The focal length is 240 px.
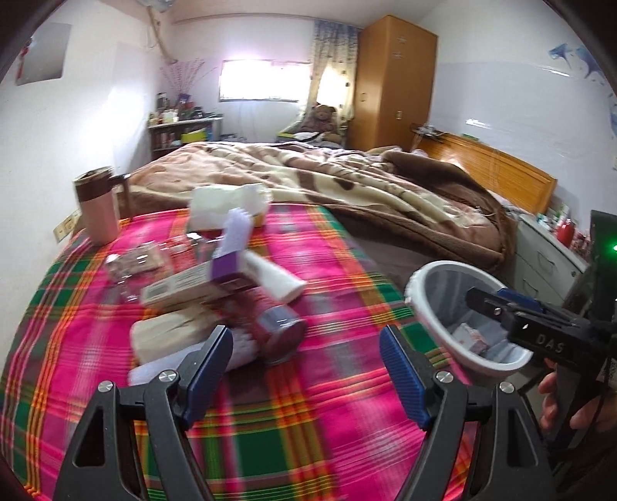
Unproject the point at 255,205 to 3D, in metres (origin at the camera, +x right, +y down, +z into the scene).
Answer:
(-0.076, -0.094, 0.352)

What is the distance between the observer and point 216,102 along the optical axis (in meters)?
2.01

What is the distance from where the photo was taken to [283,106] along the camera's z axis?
220.8 centimetres

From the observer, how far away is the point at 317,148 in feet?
5.08

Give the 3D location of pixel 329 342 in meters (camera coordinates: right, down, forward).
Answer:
(0.024, 0.077, 0.233)

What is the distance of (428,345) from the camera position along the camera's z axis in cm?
23.6

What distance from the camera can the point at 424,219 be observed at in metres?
0.69

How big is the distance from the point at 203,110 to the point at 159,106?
0.50 m

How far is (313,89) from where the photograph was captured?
79.17 inches

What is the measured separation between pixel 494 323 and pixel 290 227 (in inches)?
17.26

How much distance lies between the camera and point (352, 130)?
2.27 meters

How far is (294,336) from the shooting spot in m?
0.20

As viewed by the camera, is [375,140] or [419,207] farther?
[375,140]

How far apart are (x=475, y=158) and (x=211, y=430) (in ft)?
6.14

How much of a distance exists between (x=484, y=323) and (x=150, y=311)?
1.826 ft

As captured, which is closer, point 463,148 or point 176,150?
point 176,150

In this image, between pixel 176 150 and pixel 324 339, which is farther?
pixel 176 150
